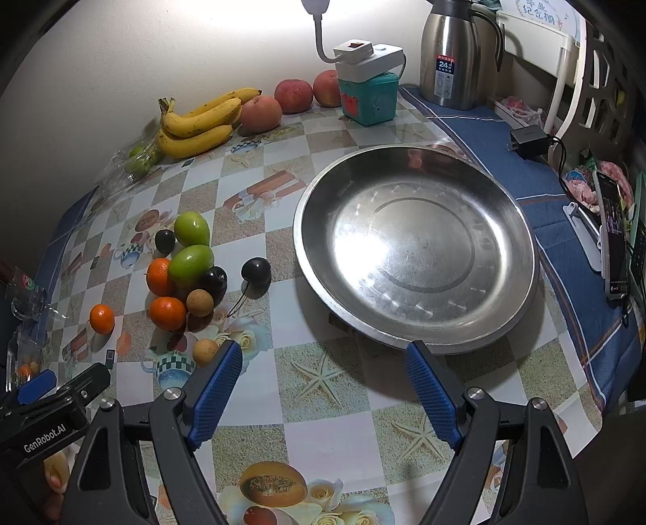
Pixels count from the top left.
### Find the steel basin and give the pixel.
column 416, row 250

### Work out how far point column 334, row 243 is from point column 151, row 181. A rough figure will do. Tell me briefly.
Point column 151, row 181 lies at a distance from point column 334, row 243 of about 0.39 m.

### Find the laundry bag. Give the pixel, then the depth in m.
I can't spot any laundry bag.

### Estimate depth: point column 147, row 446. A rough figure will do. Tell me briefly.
Relative to the camera, point column 147, row 446 sits at a depth of 0.16 m.

